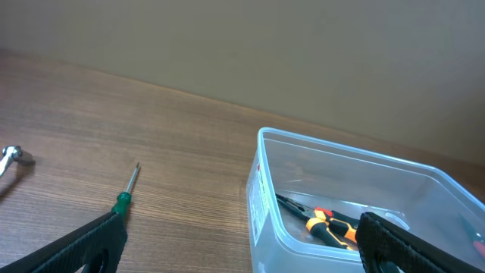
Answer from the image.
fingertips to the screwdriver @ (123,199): 9 inches.
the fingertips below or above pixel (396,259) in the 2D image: Above.
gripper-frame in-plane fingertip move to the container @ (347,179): 6 inches to the right; 6 inches down.
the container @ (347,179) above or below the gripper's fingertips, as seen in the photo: Above.
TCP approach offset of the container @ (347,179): 10 inches.
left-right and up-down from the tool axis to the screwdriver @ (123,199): 5 inches to the left; 4 inches down.
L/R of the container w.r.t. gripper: Right.
